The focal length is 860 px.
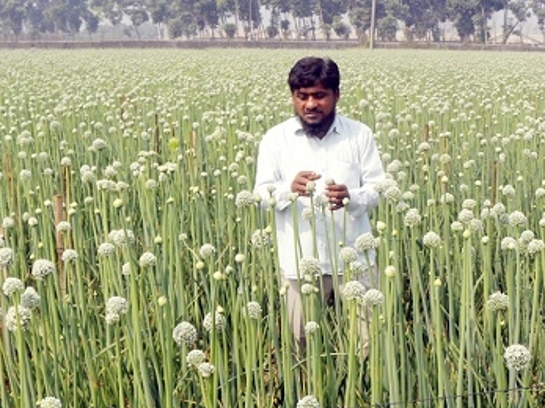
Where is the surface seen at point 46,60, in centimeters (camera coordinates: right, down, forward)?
(-721, -458, 2741)

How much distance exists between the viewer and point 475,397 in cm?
243

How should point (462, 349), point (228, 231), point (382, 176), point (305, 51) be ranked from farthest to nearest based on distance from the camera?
point (305, 51)
point (228, 231)
point (382, 176)
point (462, 349)

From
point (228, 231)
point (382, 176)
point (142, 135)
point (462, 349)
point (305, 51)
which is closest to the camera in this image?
point (462, 349)

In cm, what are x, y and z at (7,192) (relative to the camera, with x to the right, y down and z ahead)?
(-148, -7, 478)

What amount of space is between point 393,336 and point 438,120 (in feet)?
20.5

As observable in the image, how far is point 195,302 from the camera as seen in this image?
3.08m

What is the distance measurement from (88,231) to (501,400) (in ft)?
9.10

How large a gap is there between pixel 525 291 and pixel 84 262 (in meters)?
2.08

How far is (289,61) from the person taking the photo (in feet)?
88.0

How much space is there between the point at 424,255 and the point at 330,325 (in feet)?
2.54

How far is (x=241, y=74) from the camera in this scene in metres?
15.9

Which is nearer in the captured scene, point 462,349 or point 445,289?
point 462,349

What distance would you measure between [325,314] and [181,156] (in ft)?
9.81

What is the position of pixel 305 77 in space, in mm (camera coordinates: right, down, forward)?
(121, -466, 3180)

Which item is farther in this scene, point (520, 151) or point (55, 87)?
point (55, 87)

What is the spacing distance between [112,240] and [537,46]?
228 ft

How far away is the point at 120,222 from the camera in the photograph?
4.13 metres

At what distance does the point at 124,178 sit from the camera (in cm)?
545

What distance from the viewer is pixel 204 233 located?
4.01 metres

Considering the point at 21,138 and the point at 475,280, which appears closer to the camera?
the point at 475,280

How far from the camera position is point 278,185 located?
3243mm

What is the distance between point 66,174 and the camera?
449 cm
